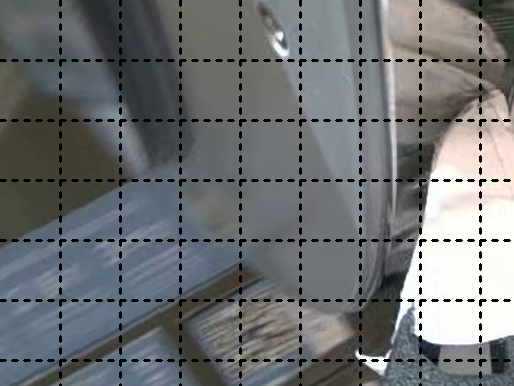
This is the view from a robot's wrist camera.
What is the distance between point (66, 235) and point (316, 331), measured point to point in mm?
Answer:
About 202 millimetres
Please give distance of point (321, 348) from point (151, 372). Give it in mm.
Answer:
About 129 millimetres
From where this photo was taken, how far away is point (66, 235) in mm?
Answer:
About 597 millimetres
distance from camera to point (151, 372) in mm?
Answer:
About 647 millimetres
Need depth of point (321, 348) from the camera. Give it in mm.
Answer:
About 671 millimetres
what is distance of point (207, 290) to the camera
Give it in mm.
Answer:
About 630 millimetres
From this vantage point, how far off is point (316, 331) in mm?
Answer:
About 662 millimetres
